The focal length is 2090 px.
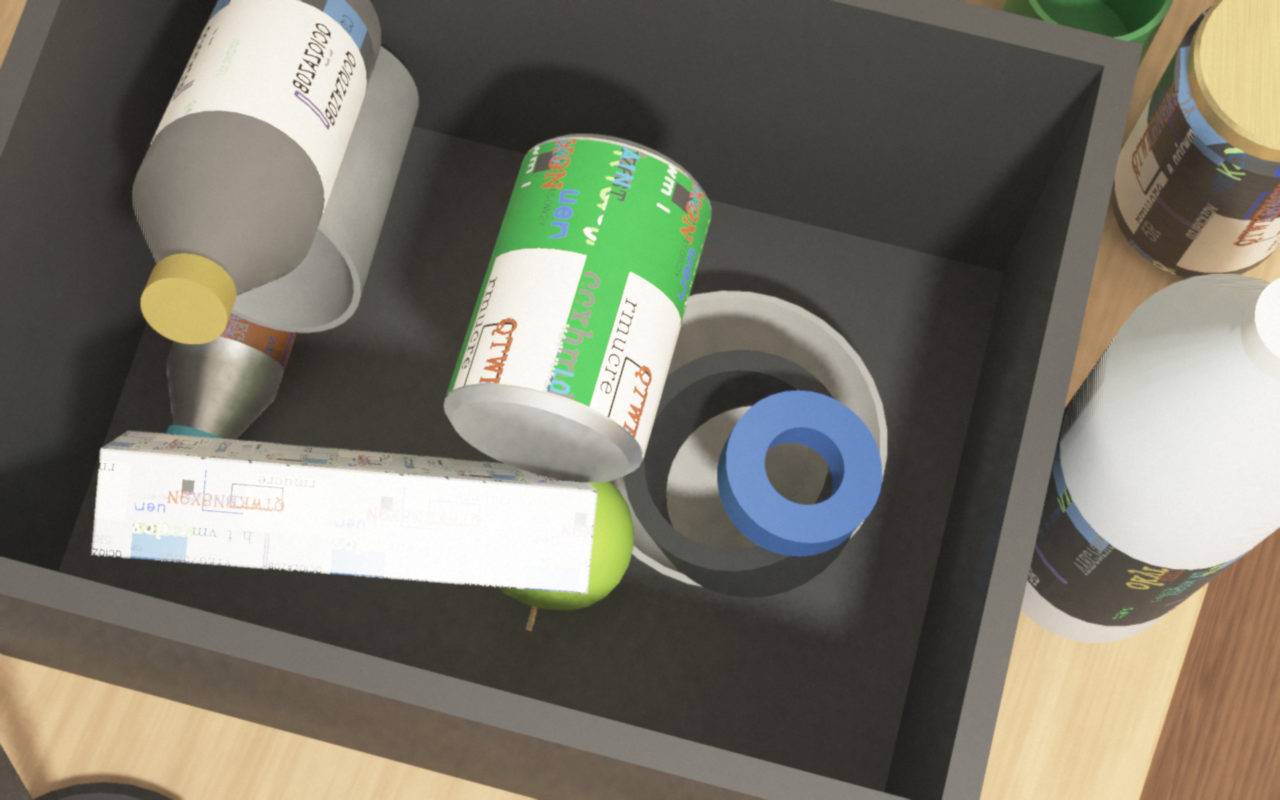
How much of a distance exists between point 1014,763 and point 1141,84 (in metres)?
0.332

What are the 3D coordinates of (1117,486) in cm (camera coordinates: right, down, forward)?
(16.7, 3.0, 72.8)

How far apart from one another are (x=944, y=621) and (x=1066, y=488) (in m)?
0.080

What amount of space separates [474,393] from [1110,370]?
219 mm

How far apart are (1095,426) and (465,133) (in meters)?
0.374

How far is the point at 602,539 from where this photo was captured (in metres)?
0.841

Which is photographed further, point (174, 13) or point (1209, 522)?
point (174, 13)

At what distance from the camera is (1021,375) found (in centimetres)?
77.3

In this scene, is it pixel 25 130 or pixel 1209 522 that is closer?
pixel 1209 522

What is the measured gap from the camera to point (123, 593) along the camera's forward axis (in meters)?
0.703

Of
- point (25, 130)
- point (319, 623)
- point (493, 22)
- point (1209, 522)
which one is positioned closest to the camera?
point (1209, 522)

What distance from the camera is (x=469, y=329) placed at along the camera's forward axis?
750mm

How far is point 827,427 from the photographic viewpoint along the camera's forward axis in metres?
0.820

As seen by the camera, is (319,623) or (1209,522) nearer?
(1209,522)

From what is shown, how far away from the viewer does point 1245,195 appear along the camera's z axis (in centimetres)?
86.9

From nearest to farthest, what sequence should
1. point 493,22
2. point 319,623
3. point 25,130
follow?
point 25,130 < point 493,22 < point 319,623

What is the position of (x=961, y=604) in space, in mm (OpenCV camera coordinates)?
(120, 76, 778)

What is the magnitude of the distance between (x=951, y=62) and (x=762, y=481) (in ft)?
0.574

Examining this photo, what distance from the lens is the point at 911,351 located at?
0.957 metres

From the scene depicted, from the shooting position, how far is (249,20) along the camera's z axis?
788 mm

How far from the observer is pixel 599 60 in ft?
2.845

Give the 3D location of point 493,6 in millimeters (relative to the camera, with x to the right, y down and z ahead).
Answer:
(-59, -160, 845)

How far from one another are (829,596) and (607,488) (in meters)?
0.130
